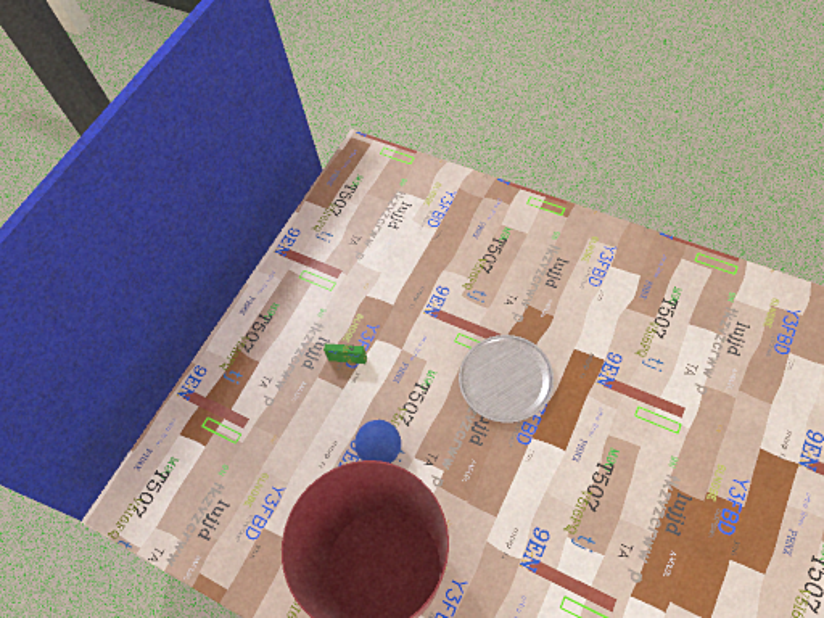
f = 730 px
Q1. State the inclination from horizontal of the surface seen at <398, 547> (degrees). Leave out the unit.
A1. 0

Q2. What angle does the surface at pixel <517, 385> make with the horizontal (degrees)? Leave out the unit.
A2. 0

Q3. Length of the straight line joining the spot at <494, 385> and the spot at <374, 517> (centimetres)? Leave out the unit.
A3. 29.0

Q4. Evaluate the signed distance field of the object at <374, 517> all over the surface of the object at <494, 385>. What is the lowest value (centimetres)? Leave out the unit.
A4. 19.0

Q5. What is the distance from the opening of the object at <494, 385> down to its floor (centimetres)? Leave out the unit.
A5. 0.9

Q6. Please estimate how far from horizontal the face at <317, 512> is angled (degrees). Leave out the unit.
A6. 84

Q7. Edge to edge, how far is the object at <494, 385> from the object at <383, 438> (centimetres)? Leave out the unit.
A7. 12.4

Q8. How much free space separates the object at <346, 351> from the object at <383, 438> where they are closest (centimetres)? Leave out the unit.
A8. 12.0

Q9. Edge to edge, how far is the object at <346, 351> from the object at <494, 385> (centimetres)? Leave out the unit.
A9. 16.3

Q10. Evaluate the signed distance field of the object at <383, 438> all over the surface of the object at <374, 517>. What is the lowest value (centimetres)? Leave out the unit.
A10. 5.2

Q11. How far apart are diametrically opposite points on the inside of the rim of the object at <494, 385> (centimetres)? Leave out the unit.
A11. 15.0

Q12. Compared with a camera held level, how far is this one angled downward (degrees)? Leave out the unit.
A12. 61

